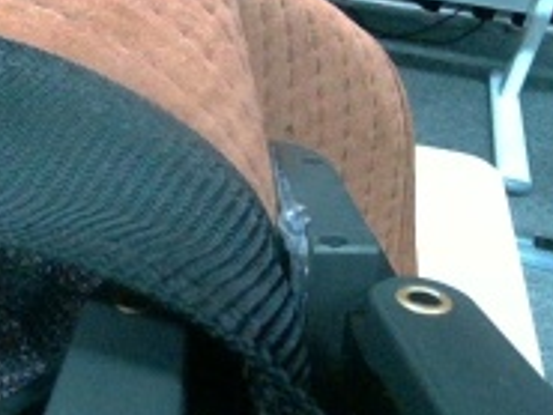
Can you tell how far the spot at (228,103) is from the camera, in centimeters? Number only.
9.6
So how much further back is the spot at (548,264) than the spot at (144,85), then, in centimeters? Number only.
124.8
Give an estimate of the distance between the spot at (228,103) and the spot at (548,264). Report lengths in centimeters. Number only.
134.9
